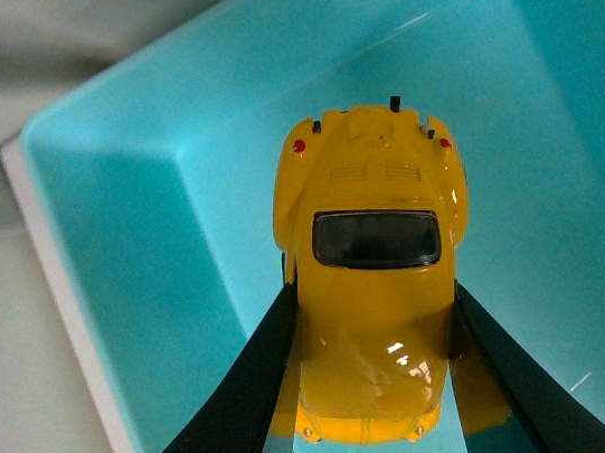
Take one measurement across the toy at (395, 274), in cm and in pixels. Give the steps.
True size ~ 3.4 cm
Edges: (286, 273), (455, 275)
Apparent size = sqrt((455 - 286)**2 + (275 - 273)**2) = 169 px
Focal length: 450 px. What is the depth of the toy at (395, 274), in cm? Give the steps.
Distance from the camera = focal length * true size / apparent size = 450 * 3.4 / 169 = 9.1 cm
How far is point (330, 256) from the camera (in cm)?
8.7
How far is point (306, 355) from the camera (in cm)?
8.8
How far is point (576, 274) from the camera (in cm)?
23.7
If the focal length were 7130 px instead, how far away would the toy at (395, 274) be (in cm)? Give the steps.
Distance from the camera = focal length * true size / apparent size = 7130 * 3.4 / 169 = 143.4 cm
